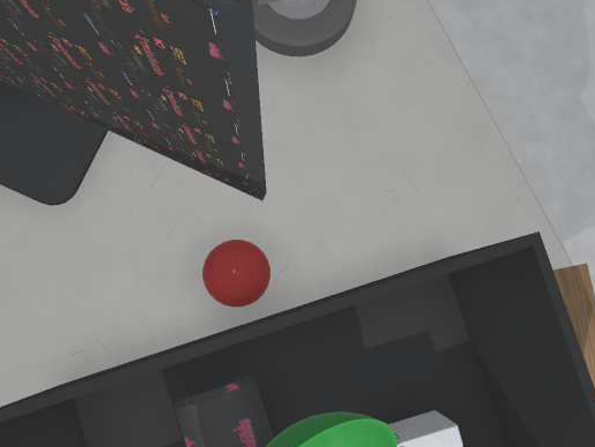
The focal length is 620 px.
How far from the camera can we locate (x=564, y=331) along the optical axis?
40.4cm

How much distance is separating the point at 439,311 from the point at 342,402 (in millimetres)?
133

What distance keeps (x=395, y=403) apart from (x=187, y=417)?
0.205 metres

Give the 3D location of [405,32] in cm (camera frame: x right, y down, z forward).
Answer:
(11.5, -20.2, 66.0)

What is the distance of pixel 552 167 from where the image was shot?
1608 millimetres

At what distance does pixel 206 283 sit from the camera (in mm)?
576

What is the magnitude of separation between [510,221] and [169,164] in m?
0.355

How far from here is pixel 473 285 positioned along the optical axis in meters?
0.556

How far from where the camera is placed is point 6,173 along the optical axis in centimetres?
61.5

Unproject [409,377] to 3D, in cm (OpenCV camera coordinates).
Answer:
(11.1, 15.3, 61.0)

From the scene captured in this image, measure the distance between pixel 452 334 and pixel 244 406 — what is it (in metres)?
0.223

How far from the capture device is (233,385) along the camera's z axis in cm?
53.9

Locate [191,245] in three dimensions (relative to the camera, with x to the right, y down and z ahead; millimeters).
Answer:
(-105, 22, 623)

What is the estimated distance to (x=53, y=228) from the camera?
62.0 cm

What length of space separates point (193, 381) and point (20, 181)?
0.843ft

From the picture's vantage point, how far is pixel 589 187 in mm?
1605

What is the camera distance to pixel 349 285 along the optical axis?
623 millimetres
